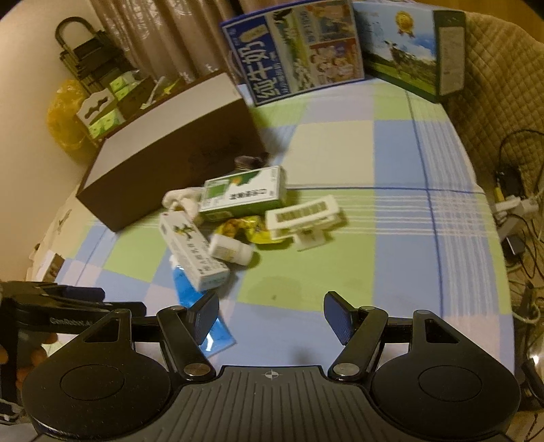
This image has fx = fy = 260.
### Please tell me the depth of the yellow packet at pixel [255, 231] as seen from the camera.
0.321 meters.

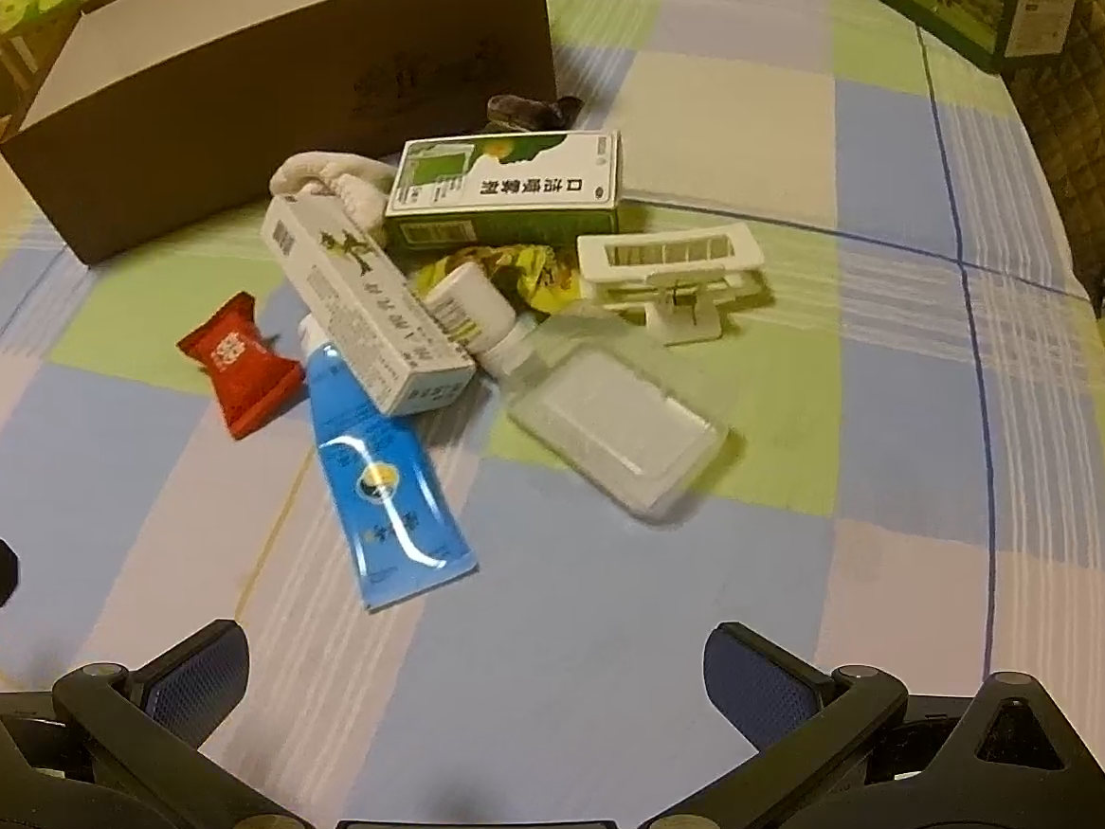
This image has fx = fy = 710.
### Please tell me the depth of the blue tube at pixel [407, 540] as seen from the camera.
0.282 meters.

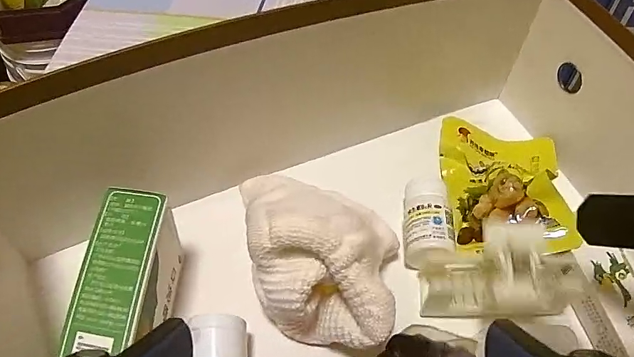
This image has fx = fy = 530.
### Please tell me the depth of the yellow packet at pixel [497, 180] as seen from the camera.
0.315 meters.

